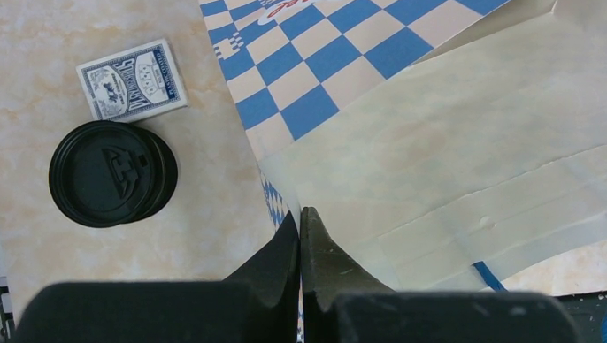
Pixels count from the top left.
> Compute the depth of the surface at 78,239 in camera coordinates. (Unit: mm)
~390 mm
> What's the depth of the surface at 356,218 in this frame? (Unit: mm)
~336 mm
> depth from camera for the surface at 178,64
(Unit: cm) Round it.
~38 cm
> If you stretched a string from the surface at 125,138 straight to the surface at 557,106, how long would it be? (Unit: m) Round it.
~0.41 m
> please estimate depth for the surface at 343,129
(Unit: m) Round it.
~0.36 m
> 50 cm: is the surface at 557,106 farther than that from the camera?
no
